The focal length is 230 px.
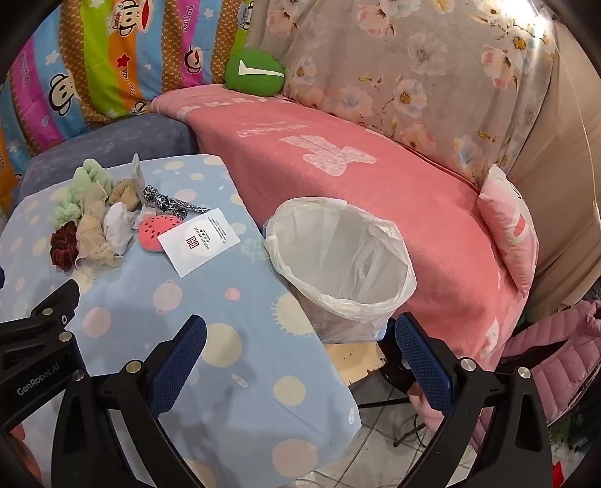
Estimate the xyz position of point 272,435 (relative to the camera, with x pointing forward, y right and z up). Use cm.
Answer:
(17.7, -2.9, -18.2)

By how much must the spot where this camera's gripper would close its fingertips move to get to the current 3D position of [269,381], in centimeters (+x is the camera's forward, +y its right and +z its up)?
(9.0, -3.5, -10.1)

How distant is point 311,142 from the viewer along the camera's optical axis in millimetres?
624

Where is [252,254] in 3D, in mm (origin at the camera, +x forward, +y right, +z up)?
(336, -73, -3)

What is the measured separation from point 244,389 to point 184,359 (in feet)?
0.517

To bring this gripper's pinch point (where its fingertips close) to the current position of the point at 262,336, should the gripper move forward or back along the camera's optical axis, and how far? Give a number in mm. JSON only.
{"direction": "forward", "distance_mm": 125}

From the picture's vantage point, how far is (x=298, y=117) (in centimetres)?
83.0

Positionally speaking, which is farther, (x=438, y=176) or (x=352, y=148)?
(x=438, y=176)

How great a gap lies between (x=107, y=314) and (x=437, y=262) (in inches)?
21.21

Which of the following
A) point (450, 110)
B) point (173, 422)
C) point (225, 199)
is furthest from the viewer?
point (450, 110)

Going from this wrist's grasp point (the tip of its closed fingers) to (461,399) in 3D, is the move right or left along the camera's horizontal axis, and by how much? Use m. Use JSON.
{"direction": "right", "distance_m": 0.047}

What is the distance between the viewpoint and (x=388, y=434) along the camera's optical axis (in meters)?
0.753

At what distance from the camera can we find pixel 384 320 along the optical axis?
34.6cm

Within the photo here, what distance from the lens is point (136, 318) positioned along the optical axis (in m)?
0.219

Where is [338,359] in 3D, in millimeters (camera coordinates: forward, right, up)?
(494, 83, -247)

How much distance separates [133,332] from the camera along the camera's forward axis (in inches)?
8.11

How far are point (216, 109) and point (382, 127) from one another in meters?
0.729

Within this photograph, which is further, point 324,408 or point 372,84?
point 372,84

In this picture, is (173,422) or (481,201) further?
(481,201)

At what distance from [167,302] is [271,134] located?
1.762 feet

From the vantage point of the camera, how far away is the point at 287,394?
0.212m

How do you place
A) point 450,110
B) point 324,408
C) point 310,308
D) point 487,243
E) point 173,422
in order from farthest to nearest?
point 450,110 > point 487,243 > point 310,308 > point 324,408 > point 173,422

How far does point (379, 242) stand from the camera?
0.425 metres

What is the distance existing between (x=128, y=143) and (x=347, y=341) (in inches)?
33.89

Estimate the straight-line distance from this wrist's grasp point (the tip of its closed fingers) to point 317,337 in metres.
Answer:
0.161

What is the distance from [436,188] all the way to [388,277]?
0.442m

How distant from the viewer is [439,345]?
0.077 m
